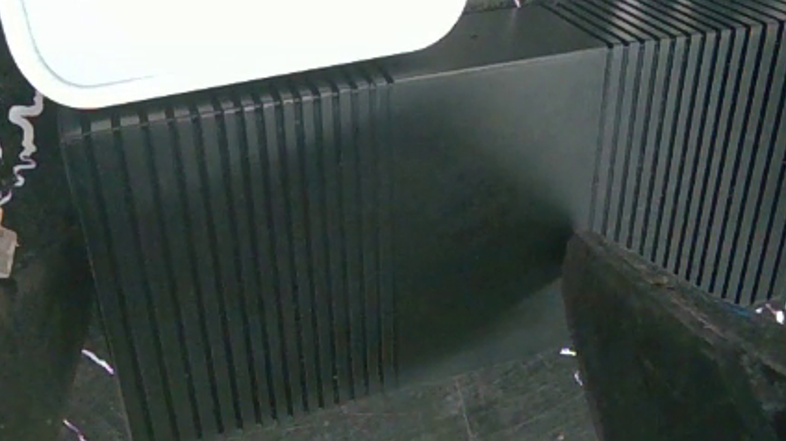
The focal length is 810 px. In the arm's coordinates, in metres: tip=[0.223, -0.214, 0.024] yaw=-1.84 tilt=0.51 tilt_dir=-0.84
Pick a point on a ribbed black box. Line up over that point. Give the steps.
Ribbed black box: at (332, 212)
Spot straight below the gripper: (325, 245)
Gap right in the picture ≈ -0.002 m
Gap up in the picture ≈ 0.014 m
Picture right, in the arm's axes = (cos(yaw), sin(yaw)) = (cos(-1.84), sin(-1.84)) = (-0.266, -0.964)
Picture up, in the arm's axes = (-sin(yaw), cos(yaw)) = (0.964, -0.266)
Move = gap right * picture right + gap up * picture up = -0.002 * (-0.266, -0.964) + 0.014 * (0.964, -0.266) = (0.014, -0.002) m
Target = tip + move = (0.223, -0.214) + (0.014, -0.002) = (0.237, -0.216) m
Length of the move = sqrt(0.014^2 + (-0.002)^2) = 0.014 m
Lined up to begin with (within 0.02 m)? 0.014 < 0.02, so yes
